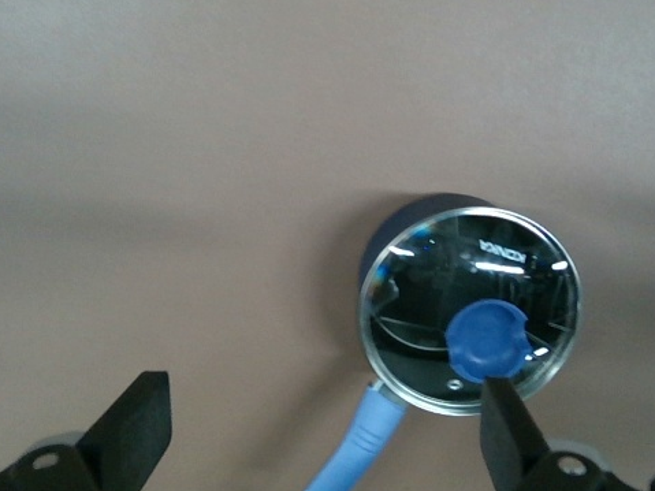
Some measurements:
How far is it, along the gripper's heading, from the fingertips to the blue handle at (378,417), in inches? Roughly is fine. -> Along where the gripper points, the separation between its tips and the blue handle is 10 inches.
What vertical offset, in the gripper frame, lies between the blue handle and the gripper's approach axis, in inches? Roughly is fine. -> From the hand camera's perspective, the blue handle is offset from the gripper centerline by 5 inches down.
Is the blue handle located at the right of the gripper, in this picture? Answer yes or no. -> Yes
